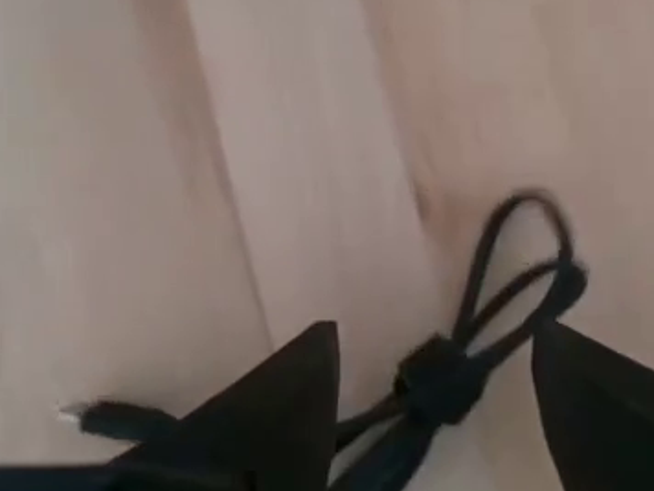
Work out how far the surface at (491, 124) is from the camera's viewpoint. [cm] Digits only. 16.6
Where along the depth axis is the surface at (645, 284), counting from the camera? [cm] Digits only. 16.0
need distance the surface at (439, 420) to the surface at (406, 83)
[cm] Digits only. 9.3
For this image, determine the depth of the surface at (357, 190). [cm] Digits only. 16.5
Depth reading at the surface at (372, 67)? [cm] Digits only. 16.9
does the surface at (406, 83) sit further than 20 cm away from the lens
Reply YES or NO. NO
